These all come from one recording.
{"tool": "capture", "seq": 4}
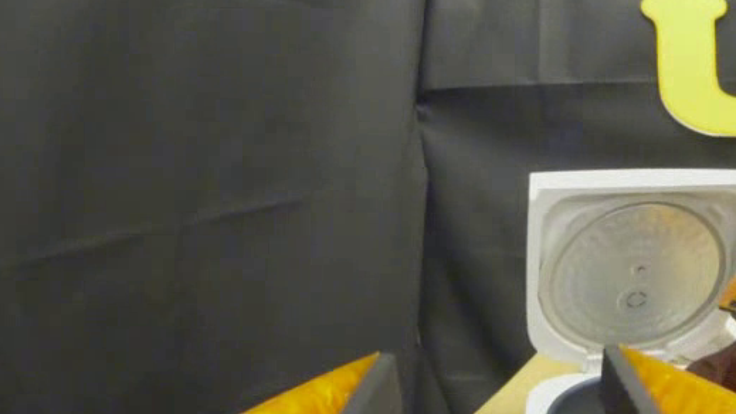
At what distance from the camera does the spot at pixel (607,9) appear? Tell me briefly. Roughly 76.8 centimetres from the viewpoint.
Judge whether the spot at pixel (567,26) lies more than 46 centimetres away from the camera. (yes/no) Yes
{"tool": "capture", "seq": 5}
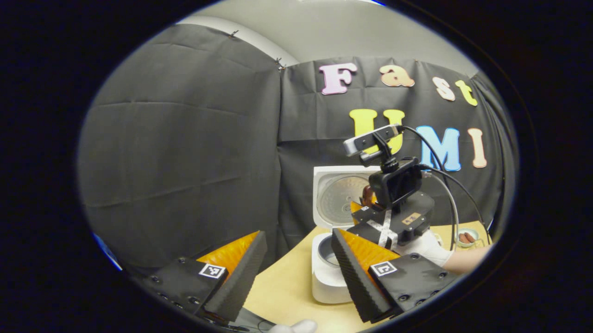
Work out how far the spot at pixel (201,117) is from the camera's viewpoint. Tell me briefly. About 56.3 centimetres.
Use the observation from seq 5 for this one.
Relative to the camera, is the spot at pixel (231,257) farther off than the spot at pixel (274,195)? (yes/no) No
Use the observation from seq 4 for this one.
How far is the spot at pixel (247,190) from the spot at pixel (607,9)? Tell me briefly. Roughly 82.7 centimetres in a straight line.
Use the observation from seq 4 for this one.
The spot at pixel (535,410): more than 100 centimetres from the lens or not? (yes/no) No
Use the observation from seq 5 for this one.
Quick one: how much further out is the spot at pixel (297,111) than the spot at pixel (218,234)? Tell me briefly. The spot at pixel (297,111) is farther by 39.9 centimetres.
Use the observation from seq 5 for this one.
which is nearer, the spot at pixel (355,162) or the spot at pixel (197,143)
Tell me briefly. It's the spot at pixel (197,143).
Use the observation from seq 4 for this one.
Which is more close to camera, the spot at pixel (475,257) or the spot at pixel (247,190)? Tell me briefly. That's the spot at pixel (247,190).
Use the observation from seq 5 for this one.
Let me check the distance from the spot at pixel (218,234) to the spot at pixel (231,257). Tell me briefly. About 73.6 centimetres.
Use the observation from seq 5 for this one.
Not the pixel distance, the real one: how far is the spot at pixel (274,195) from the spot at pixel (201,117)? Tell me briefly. ~75.4 centimetres
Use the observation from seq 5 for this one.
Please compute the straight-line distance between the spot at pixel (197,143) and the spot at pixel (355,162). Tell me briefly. Approximately 89.8 centimetres.
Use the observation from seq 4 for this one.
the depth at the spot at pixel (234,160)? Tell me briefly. Maybe 73.4 centimetres.
